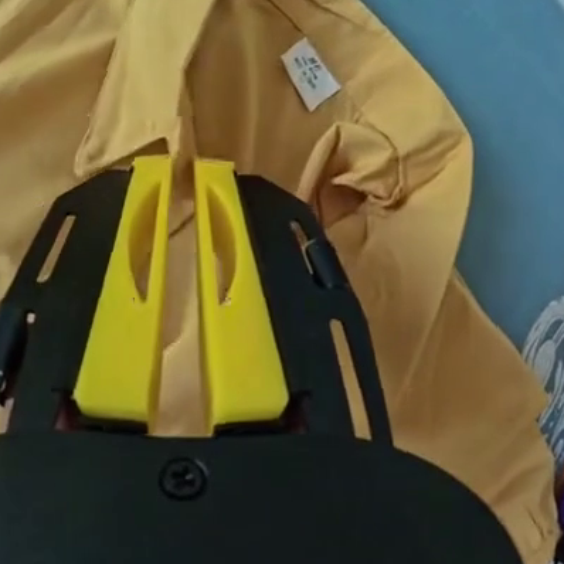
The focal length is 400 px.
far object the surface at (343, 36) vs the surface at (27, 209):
the surface at (343, 36)
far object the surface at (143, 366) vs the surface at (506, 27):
the surface at (506, 27)
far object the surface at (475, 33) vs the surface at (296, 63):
the surface at (475, 33)
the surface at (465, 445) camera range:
31.0cm
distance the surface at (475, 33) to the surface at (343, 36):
15.7cm
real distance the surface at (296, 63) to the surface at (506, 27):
24.8cm
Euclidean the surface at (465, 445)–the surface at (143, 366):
32.3cm
